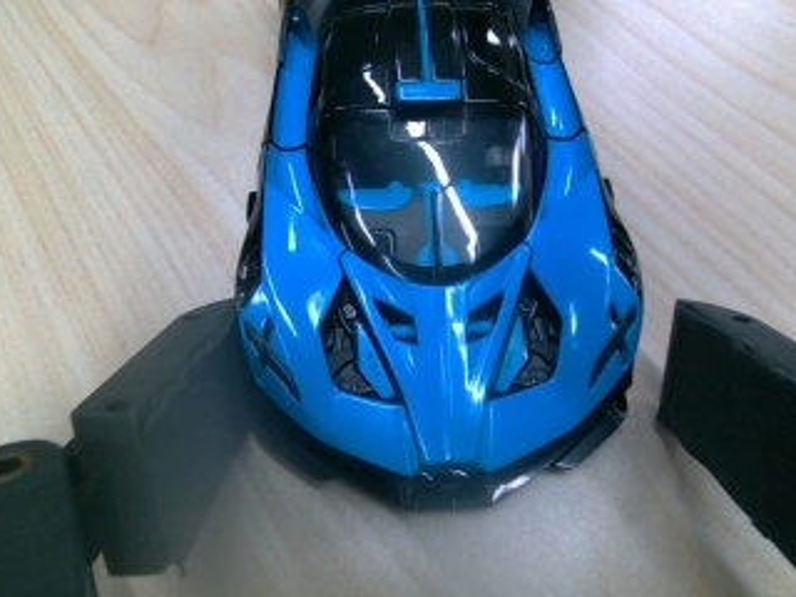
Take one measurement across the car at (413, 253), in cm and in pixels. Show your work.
Real span ≈ 6.1 cm
Edge pixels: (242, 253), (635, 253)
Apparent span = 635 − 242 = 393 px
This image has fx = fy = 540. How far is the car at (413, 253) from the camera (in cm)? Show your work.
Depth = focal length × real span ÷ apparent span = 540 × 6.1 ÷ 393 = 8.4 cm
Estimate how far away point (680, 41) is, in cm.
15.6
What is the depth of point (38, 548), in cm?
4.7
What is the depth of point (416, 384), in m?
0.08
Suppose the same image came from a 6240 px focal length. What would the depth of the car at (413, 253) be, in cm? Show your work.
Depth = focal length × real span ÷ apparent span = 6240 × 6.1 ÷ 393 = 96.9 cm
